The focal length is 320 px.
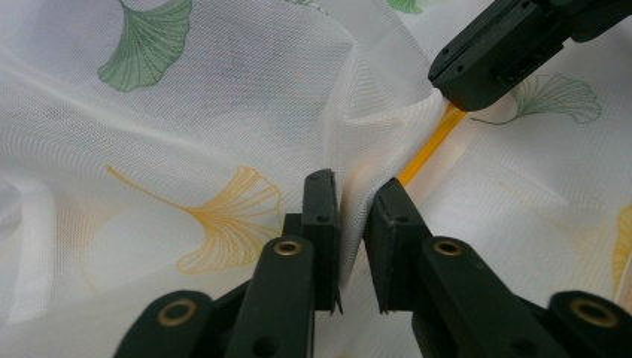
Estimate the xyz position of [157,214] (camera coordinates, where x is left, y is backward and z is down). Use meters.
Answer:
(0.070, -0.141, 0.015)

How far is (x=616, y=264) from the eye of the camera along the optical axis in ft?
0.37

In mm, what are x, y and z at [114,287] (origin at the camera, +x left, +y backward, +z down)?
(78, -123, 41)

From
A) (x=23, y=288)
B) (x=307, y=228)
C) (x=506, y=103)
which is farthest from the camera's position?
(x=506, y=103)

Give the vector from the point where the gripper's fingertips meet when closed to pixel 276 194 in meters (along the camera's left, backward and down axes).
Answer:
(0.027, -0.023, -0.001)

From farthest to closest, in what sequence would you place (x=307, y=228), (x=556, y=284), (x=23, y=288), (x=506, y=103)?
(x=506, y=103), (x=23, y=288), (x=556, y=284), (x=307, y=228)

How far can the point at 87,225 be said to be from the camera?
139 mm

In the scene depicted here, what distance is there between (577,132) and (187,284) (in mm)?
181

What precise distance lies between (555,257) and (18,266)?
0.692ft

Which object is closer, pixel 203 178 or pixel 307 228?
pixel 307 228

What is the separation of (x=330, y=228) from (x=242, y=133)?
10.3cm

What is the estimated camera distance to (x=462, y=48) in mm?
122

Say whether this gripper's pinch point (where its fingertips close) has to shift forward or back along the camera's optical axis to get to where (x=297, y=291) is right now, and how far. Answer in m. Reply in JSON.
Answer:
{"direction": "back", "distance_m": 0.058}

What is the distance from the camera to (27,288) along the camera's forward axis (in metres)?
0.13

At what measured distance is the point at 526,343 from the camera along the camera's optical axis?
0.05 metres

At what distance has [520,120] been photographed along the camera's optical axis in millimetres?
158

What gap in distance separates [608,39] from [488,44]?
0.14 meters

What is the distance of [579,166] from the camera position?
139 mm

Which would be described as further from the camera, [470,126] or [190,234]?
[470,126]

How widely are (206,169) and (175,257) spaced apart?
42mm

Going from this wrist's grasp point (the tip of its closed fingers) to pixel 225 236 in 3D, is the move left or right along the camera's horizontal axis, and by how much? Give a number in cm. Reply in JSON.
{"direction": "left", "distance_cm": 4.7}

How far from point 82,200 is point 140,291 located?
0.06 m

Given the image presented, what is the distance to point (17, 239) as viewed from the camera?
0.14 m

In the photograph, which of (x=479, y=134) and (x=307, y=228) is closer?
(x=307, y=228)

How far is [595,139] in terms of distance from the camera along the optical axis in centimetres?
14.7

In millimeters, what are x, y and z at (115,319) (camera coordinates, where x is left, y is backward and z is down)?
(72, -115, 50)

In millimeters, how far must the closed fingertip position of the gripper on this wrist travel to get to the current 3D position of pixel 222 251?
53
